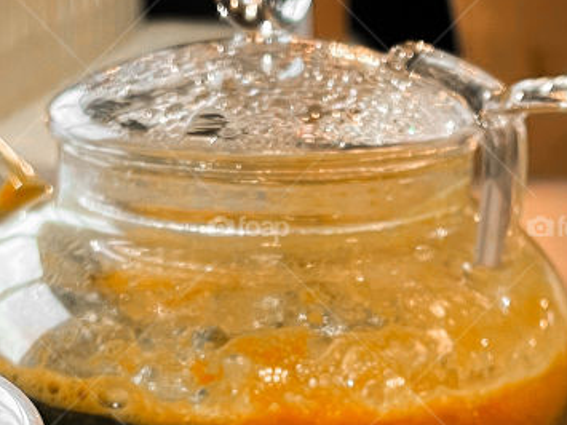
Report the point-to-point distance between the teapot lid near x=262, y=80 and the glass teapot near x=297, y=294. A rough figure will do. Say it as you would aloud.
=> Five centimetres
